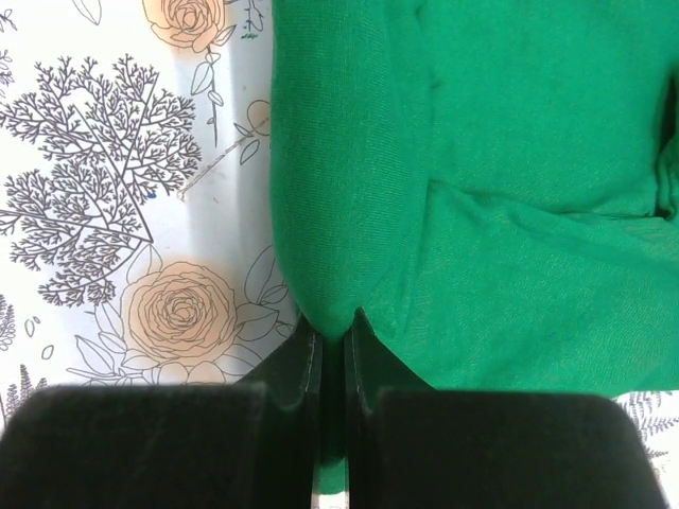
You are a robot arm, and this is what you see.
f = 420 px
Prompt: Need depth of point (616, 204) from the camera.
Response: 7.4 inches

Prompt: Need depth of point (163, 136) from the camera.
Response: 5.6 inches

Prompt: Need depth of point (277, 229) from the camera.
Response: 4.9 inches

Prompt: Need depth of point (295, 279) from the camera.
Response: 4.7 inches

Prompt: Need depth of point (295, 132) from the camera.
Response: 4.6 inches

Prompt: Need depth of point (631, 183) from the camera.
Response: 7.5 inches

